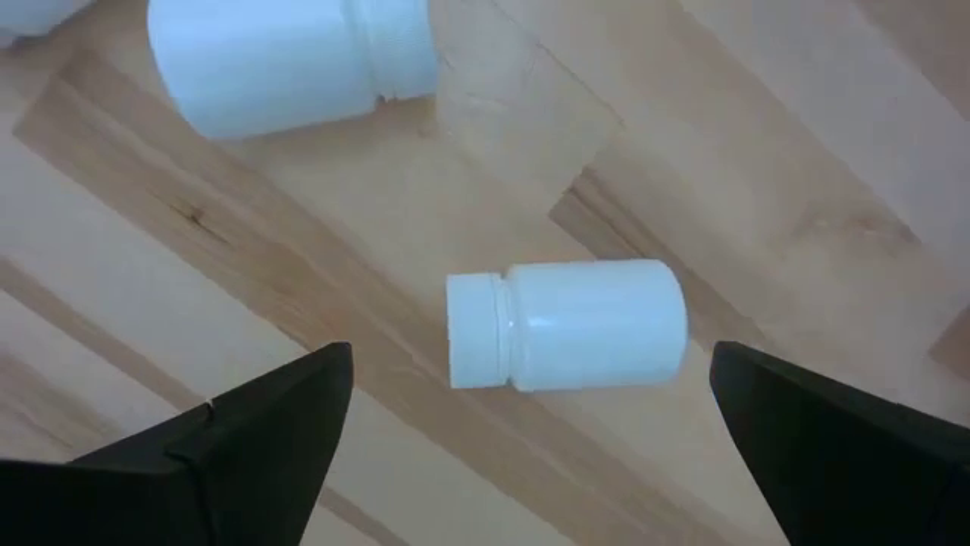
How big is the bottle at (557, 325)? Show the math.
Actual span ~ 6.9 cm
Edge pixels: (449, 331), (687, 320)
Span in pixels = sqrt((687 - 449)**2 + (331 - 320)**2) = 238 px
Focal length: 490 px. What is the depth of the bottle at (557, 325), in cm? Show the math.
Distance from the camera = focal length * actual span / span in pixels = 490 * 6.9 / 238 = 14.2 cm
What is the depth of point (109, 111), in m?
0.157
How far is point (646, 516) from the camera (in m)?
0.191
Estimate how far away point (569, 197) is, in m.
0.175
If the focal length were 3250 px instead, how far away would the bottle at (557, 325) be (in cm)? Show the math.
Distance from the camera = focal length * actual span / span in pixels = 3250 * 6.9 / 238 = 94.2 cm
